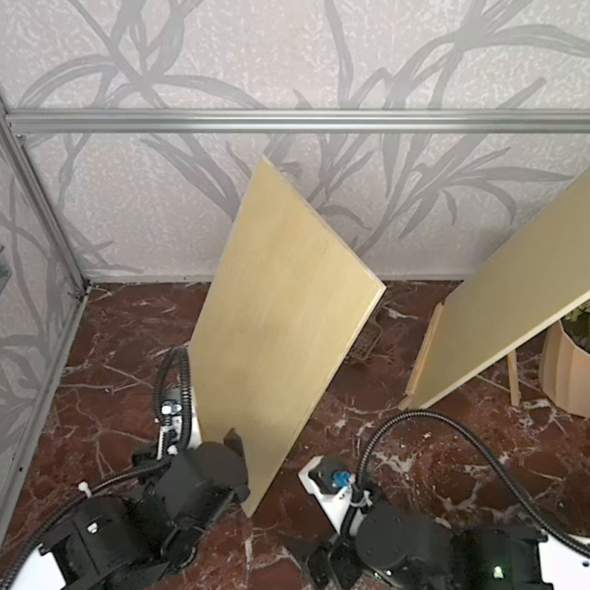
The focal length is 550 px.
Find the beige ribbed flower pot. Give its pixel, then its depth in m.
(577, 380), 0.924 m
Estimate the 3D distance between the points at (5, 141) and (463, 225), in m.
0.889
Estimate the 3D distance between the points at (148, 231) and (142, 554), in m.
0.832
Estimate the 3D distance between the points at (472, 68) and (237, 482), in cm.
78.1
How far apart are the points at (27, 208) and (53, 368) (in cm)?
32.5
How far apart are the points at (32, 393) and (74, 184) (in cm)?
42.2
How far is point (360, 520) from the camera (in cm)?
60.1
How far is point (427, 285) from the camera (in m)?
1.223
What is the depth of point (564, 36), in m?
0.875
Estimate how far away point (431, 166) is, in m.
1.060
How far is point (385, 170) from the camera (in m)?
1.067
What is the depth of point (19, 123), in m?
0.950
